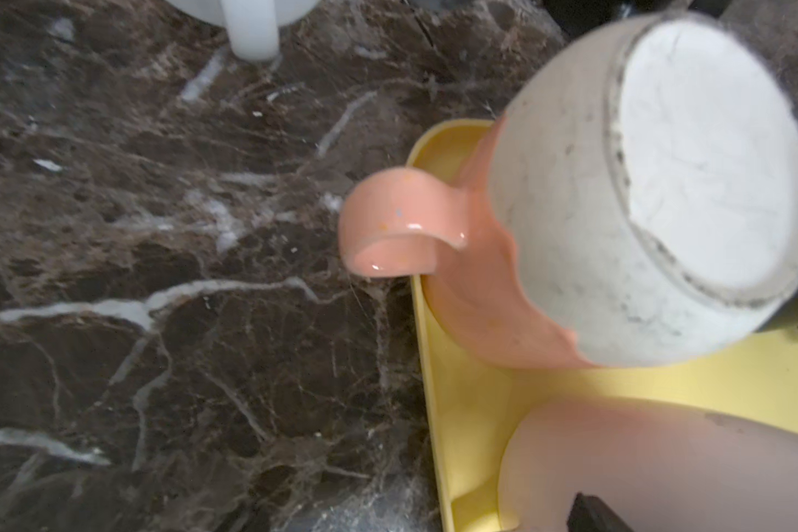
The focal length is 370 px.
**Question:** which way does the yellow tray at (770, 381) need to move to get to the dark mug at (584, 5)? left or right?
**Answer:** Left

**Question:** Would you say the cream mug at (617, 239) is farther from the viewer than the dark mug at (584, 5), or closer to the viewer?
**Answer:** Closer

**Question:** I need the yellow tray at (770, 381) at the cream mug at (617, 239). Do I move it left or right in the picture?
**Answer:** Left

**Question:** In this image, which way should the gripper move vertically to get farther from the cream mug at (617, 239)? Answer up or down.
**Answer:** Down

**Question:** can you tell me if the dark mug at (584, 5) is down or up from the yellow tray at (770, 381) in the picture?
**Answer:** Up

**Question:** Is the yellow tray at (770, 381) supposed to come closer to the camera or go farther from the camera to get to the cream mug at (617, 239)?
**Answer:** Closer

